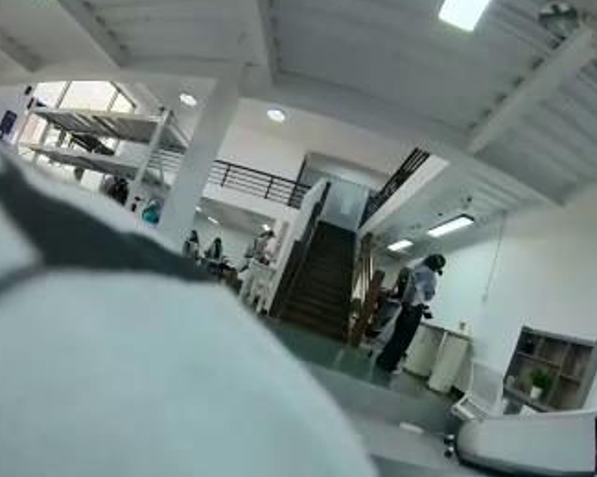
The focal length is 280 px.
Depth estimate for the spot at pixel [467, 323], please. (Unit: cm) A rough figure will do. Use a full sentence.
Measured from the camera, the spot at pixel [467, 323] is 340 centimetres away.
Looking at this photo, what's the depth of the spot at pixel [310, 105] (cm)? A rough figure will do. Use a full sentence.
The spot at pixel [310, 105] has a depth from the camera of 272 centimetres.
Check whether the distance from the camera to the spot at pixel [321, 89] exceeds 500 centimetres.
No
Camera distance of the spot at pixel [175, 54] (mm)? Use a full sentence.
Looking through the camera, the spot at pixel [175, 54] is about 2715 millimetres away.
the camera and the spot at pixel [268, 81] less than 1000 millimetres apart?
No
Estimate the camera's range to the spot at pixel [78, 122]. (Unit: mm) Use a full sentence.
From the lens, the spot at pixel [78, 122] is about 2419 millimetres away.
